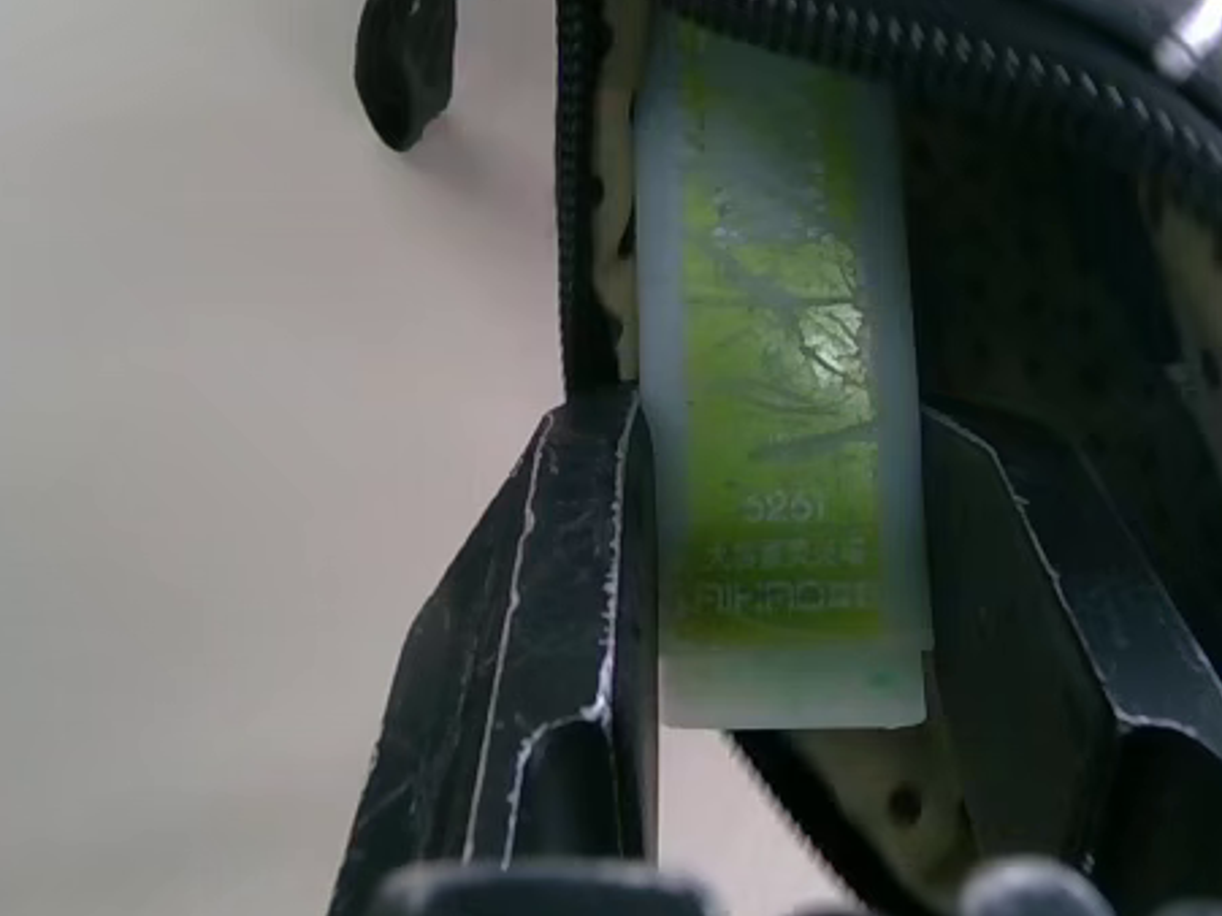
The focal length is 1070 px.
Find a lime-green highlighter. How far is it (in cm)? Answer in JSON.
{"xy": [773, 372], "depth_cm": 8.8}
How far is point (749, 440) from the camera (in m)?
0.087
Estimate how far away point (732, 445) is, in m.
0.088
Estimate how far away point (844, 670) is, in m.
0.086
